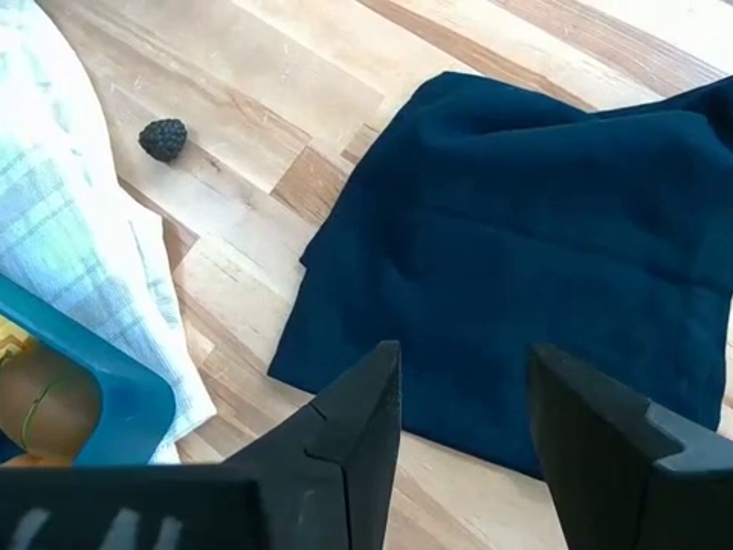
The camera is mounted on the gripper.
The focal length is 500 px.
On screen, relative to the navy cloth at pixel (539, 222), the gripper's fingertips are lower.
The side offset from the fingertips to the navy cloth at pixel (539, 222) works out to 51 mm right.
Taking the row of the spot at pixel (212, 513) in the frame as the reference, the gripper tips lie above it.
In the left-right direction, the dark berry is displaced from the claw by 166 mm left.
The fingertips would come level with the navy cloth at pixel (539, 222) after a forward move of 161 mm.
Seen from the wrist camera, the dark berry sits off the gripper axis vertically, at 30 mm up.
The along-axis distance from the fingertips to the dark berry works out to 208 mm.
